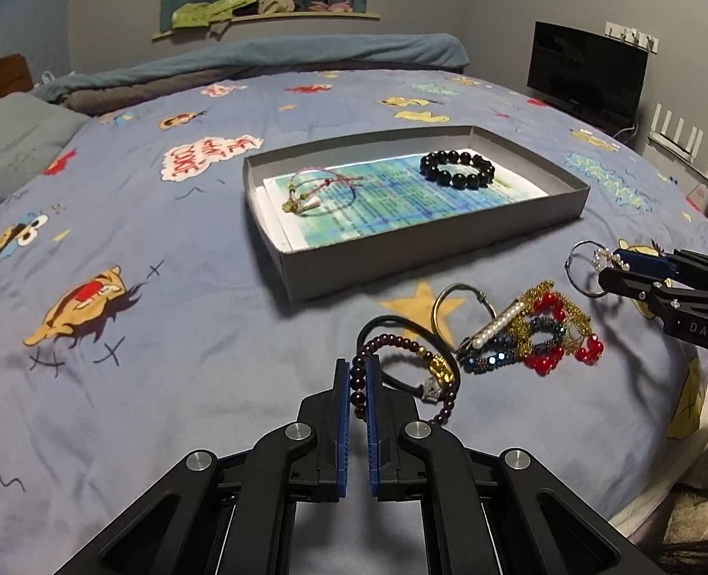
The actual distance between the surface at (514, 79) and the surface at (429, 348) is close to 211.5 centimetres.
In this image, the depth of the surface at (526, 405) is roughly 15.5 centimetres.
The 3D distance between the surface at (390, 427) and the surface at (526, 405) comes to 11.7 centimetres.
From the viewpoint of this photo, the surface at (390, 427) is 8.3 centimetres away.
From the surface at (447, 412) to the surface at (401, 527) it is 6.4 centimetres.
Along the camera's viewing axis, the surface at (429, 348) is 17.5 centimetres out.
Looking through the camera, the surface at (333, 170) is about 32.8 centimetres away.
